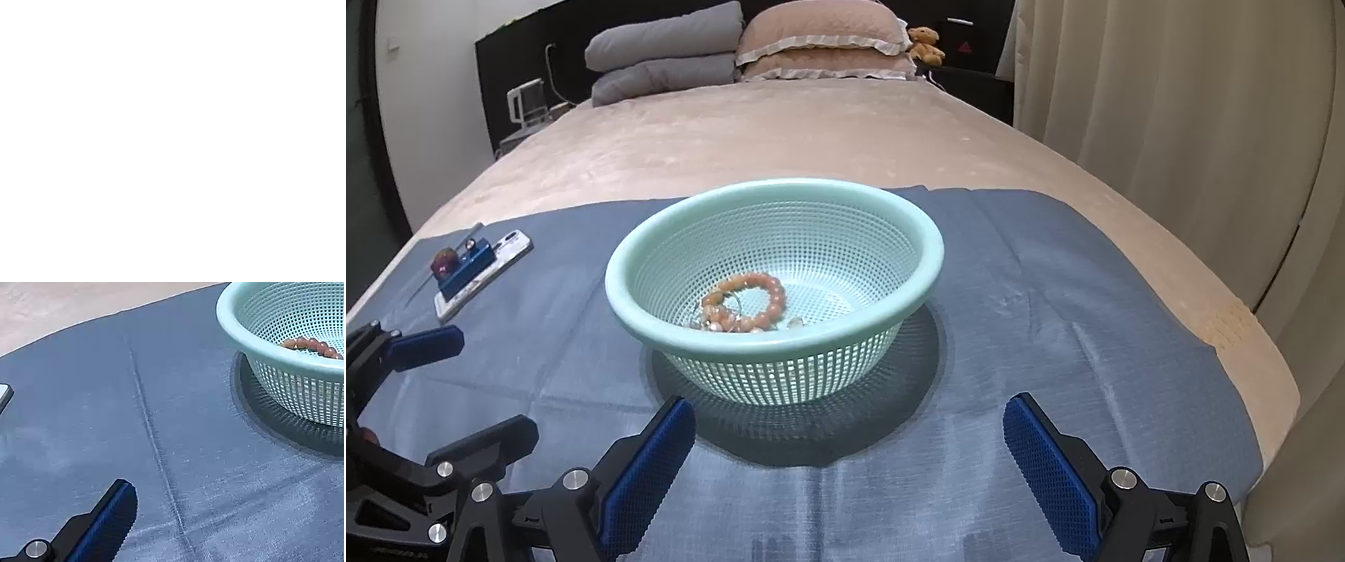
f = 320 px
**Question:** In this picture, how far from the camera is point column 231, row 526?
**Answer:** Looks like 183mm.

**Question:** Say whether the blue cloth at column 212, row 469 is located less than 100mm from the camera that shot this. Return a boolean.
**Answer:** False

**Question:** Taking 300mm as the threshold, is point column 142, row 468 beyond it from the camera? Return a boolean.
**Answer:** False

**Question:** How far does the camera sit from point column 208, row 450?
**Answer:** I'd estimate 227mm.

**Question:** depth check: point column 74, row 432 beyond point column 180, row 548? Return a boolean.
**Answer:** True

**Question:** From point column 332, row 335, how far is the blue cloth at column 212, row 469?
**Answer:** Around 194mm, point to point.

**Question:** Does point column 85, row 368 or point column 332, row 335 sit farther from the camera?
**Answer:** I'd go with point column 85, row 368.

